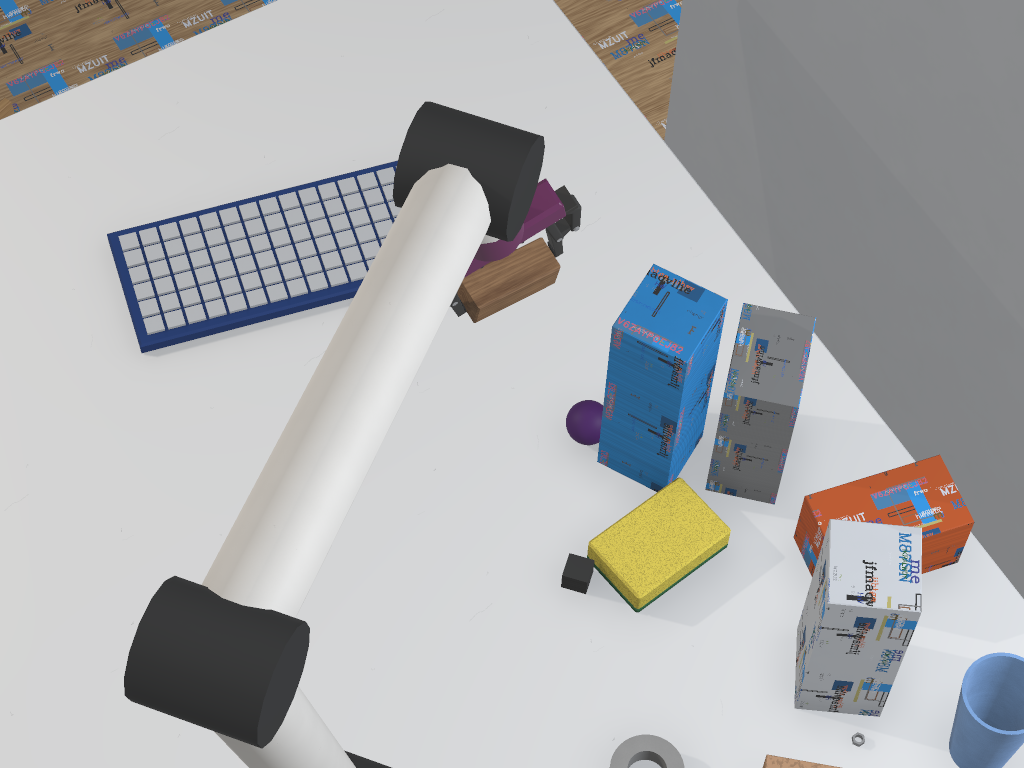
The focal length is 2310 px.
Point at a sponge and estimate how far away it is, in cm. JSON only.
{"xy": [658, 544], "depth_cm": 195.1}
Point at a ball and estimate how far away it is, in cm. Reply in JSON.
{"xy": [585, 422], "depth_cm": 200.4}
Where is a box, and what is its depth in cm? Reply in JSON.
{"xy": [660, 378], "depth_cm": 186.0}
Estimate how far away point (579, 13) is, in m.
3.42
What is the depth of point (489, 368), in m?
2.07
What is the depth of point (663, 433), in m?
1.93
